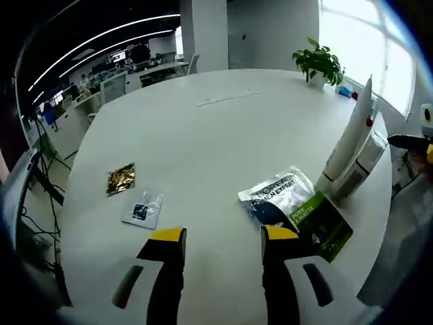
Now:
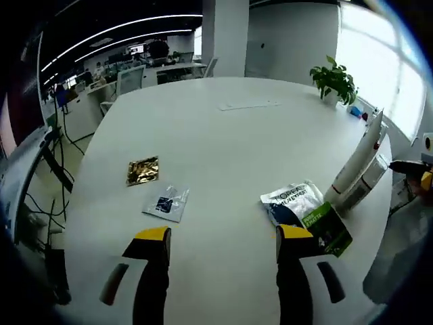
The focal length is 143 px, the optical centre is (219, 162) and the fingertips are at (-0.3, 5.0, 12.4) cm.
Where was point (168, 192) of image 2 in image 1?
[143, 198]
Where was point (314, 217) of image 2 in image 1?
[305, 210]
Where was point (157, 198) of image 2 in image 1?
[134, 206]
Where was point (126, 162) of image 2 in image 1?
[106, 172]
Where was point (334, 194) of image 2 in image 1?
[326, 182]
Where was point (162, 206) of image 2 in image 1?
[138, 213]
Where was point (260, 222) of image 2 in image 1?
[241, 222]
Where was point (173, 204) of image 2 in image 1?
[148, 211]
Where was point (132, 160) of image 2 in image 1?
[111, 170]
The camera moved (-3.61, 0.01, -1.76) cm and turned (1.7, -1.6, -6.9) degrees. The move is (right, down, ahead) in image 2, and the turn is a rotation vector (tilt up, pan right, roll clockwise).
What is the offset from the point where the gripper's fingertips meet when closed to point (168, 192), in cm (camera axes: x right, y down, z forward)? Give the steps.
Same point in image 1: (143, 198)
Lens distortion: too large to triangulate
Estimated depth ≈ 21.3 cm
Right of the camera ≈ -8.1 cm
Down from the camera ≈ 4.7 cm
Offset = (right, down, depth) - fingertips = (-8.1, 4.7, 21.3) - (-0.3, 5.0, 12.4) = (-7.8, -0.3, 8.9) cm
Between the fingers? no
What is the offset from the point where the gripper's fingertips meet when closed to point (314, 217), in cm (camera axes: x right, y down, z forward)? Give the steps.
Same point in image 1: (305, 210)
Lens distortion: too large to triangulate
Estimated depth ≈ 17.7 cm
Right of the camera ≈ 15.1 cm
Down from the camera ≈ 8.6 cm
Offset = (right, down, depth) - fingertips = (15.1, 8.6, 17.7) - (-0.3, 5.0, 12.4) = (15.4, 3.6, 5.3) cm
Between the fingers? no
